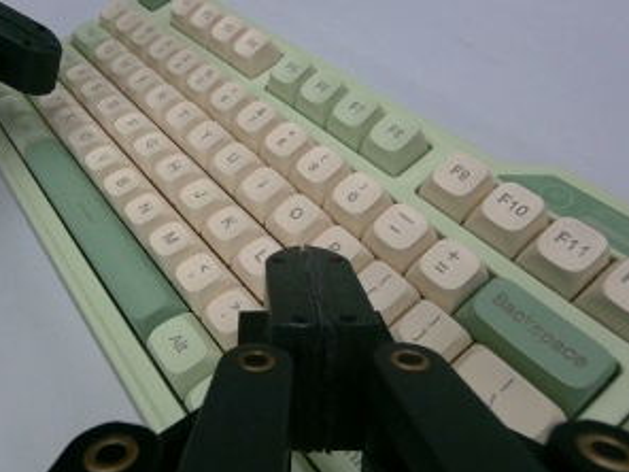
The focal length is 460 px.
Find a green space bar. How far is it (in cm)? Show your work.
Pixel: (143, 292)
Edge pixels: (81, 247), (119, 220)
Size in pixels = sqrt((119 - 81)^2 + (247 - 220)^2) = 47 px
Real size ≈ 1.7 cm
Depth = focal length * real size / size in pixels = 460 * 1.7 / 47 = 16.6 cm
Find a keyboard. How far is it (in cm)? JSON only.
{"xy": [205, 154], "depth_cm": 18.3}
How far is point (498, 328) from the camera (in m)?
0.12
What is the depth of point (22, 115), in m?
0.22
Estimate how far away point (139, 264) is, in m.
0.16
